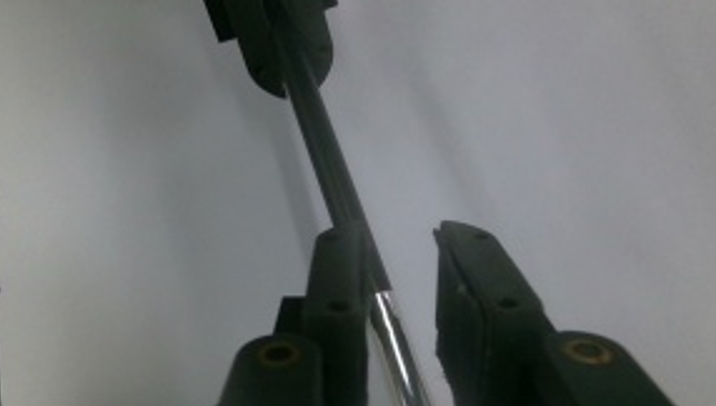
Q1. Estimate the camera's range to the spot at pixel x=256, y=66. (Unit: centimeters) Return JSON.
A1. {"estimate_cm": 14.9}

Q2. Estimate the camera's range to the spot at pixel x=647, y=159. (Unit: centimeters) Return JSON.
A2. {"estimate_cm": 18.2}

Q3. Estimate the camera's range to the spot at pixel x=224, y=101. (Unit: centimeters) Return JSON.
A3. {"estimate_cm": 20.0}

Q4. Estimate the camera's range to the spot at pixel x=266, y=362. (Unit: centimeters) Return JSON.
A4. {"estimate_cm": 6.6}

